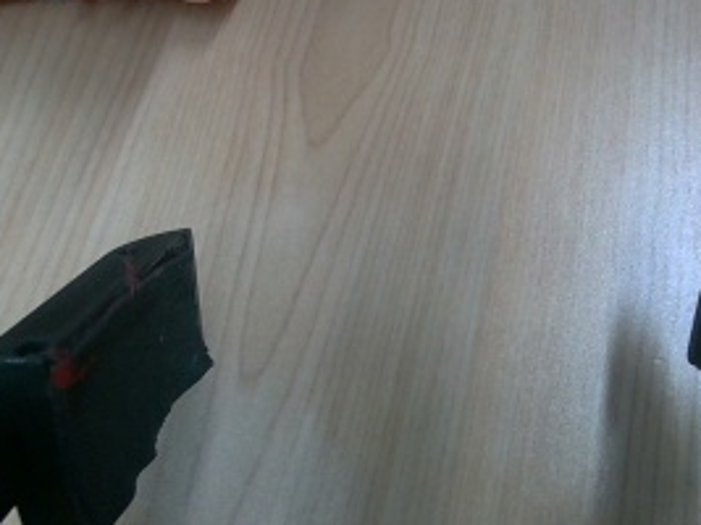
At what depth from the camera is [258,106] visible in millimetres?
153

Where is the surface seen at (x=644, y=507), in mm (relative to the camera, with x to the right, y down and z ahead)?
(54, 45, 102)

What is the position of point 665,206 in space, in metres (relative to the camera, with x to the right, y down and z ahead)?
(0.069, -0.012, 0.119)

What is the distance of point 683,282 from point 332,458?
0.081m

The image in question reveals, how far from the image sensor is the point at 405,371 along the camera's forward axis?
0.121m

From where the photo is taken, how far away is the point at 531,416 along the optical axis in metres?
0.112

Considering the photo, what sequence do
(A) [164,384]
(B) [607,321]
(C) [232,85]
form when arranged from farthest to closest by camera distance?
(C) [232,85] → (B) [607,321] → (A) [164,384]

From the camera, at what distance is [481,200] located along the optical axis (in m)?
0.129

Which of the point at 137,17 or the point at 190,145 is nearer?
the point at 190,145

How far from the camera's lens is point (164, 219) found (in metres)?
0.148

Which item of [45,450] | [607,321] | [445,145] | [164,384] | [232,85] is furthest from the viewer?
[232,85]

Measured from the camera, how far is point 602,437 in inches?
4.24

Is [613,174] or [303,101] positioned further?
[303,101]

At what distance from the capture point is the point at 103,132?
0.162m

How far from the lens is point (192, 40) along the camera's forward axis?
6.54 inches

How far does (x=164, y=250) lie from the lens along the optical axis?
90mm

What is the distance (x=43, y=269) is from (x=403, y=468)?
0.104 meters

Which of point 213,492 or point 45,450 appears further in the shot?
point 213,492

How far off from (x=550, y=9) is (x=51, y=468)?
14.4 cm

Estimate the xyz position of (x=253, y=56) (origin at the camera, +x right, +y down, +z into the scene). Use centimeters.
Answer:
(-2.7, -5.7, 15.9)

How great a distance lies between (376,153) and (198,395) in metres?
0.070

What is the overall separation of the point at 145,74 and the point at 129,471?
12.3cm

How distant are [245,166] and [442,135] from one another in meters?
0.051
